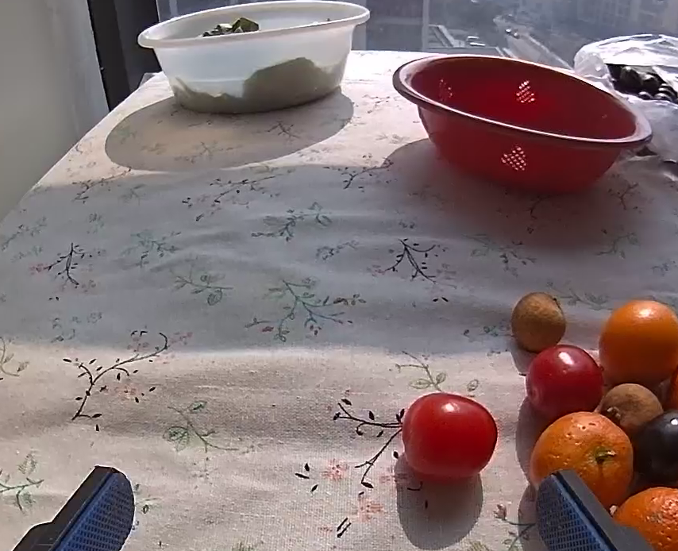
(1) depth check: pixel (84, 288) vs the red colander at (518, 116), which is farther
Solution: the red colander at (518, 116)
(2) Distance of the white plastic bowl at (256, 56) from the lens?
Solution: approx. 38.8 cm
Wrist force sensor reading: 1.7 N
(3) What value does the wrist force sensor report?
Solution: The wrist force sensor reports a value of 1.7 N.
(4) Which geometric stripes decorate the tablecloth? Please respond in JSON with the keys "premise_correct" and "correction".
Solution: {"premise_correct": false, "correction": "The tablecloth is not striped; it is decorated with a pattern of sprigs and leaves."}
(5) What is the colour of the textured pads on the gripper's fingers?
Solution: The textured pads on the gripper's fingers are blue.
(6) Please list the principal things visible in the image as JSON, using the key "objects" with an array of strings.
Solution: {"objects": ["tablecloth", "white translucent bowl", "colander", "plastic bag with dark round items", "tomato", "oranges", "small brown round fruits", "gripper fingers", "window"]}
